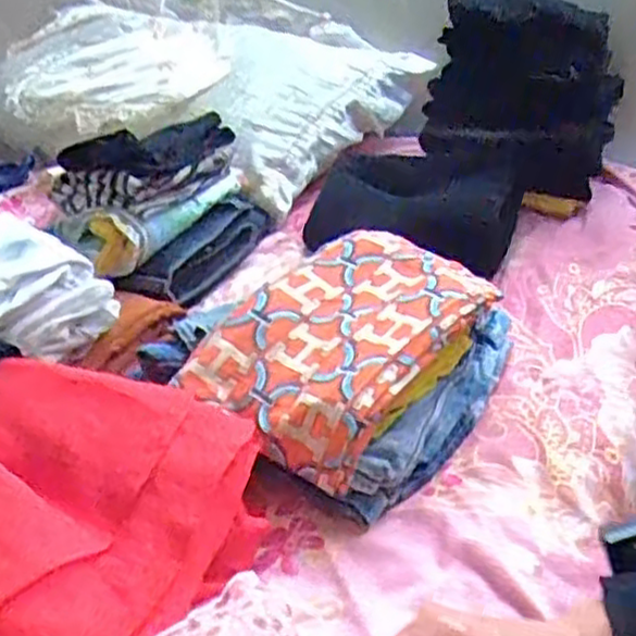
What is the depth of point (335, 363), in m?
0.66
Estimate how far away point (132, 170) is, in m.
0.81
